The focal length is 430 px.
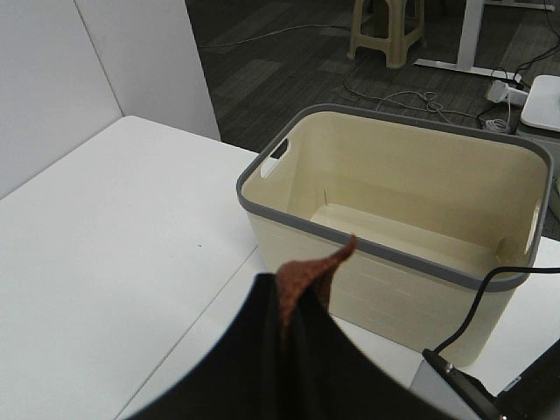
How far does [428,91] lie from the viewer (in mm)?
2487

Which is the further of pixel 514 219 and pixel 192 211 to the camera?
pixel 192 211

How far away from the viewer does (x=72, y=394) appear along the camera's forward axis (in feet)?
2.027

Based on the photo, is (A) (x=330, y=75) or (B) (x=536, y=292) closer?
(B) (x=536, y=292)

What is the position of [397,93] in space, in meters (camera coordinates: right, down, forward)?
(0.693, -0.567, 2.517)

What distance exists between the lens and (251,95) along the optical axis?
2.719m

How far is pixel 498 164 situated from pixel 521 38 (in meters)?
2.640

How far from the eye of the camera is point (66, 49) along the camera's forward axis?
1.002 metres

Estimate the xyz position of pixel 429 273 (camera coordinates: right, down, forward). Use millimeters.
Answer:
(158, 87, 454)

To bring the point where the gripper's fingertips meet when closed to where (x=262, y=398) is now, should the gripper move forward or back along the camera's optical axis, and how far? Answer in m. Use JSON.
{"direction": "back", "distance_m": 0.057}

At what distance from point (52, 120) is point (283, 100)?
1.749m

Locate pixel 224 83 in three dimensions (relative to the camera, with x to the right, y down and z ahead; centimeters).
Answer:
(-36.0, -71.6, 288.7)

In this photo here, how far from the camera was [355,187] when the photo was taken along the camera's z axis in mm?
772

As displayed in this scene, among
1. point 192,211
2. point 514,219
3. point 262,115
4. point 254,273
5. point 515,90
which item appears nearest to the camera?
point 514,219

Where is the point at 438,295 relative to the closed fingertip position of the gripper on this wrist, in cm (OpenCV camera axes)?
(17.6, 8.3, 35.7)

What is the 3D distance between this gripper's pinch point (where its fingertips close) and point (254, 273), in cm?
62.5

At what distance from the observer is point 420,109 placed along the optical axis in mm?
2372

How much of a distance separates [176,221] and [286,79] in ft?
7.032

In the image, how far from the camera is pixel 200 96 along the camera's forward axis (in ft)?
5.001

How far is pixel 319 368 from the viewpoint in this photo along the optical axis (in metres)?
0.073

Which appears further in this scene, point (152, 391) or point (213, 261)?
point (213, 261)

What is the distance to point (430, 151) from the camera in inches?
25.51

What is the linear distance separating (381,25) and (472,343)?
2.588 metres

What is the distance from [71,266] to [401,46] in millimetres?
2437

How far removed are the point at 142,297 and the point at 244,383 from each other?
712mm

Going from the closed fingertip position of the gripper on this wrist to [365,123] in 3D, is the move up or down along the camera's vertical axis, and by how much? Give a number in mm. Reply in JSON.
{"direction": "up", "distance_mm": 137}

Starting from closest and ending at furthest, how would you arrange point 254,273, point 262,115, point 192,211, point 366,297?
1. point 366,297
2. point 254,273
3. point 192,211
4. point 262,115
